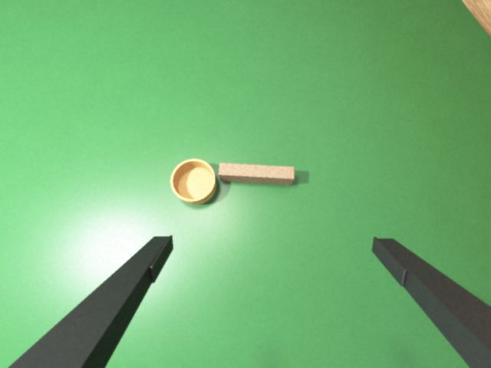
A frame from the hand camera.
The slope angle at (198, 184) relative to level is 0°.
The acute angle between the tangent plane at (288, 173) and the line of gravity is 90°.
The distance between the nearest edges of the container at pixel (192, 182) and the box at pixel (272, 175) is 6 mm.
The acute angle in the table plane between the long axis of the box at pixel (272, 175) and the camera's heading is 86°.
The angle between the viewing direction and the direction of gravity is 17°.
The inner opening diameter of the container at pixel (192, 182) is 57 mm.
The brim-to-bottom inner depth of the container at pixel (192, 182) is 25 mm.
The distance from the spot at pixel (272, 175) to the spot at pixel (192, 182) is 120 mm.
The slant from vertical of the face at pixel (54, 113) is 90°.
